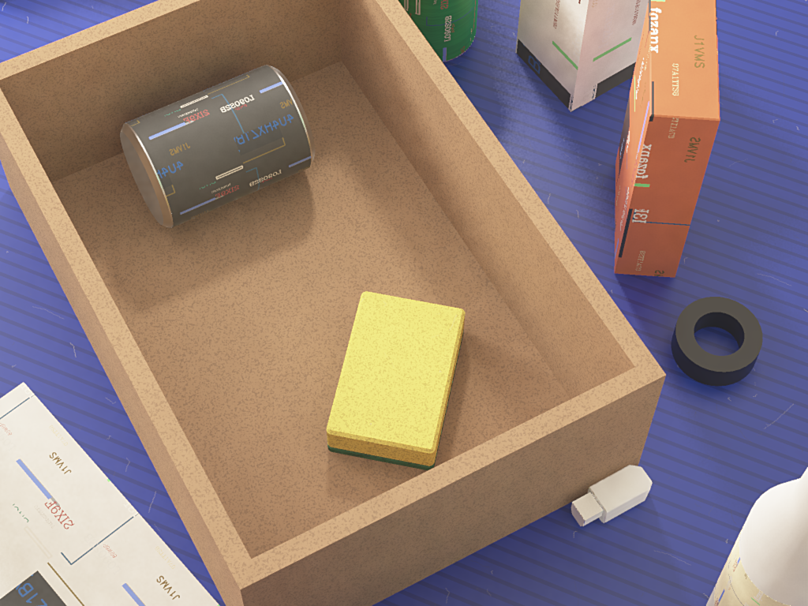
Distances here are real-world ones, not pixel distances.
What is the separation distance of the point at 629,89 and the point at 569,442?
34.3cm

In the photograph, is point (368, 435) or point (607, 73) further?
point (607, 73)

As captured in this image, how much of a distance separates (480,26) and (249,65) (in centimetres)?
18.0

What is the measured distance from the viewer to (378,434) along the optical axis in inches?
38.16

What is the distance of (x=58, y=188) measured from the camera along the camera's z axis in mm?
1093

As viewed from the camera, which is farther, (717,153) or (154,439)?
(717,153)

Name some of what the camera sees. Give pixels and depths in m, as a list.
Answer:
- plug (612, 495): 0.963 m
- box (666, 136): 0.934 m

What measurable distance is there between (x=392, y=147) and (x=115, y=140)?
188 millimetres

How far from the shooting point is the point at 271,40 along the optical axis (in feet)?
3.590

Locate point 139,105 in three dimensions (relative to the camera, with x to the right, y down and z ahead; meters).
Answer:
(-0.177, -0.132, 1.078)

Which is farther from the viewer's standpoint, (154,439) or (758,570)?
(154,439)

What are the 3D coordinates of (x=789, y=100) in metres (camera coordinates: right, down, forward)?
(0.272, -0.143, 1.140)

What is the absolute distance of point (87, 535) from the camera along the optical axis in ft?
3.173

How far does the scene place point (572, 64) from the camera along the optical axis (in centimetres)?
109.5

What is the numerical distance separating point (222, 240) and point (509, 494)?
0.928 feet

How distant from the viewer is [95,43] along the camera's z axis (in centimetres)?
100.9

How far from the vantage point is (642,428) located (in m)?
0.940

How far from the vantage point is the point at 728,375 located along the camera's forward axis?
3.315 ft
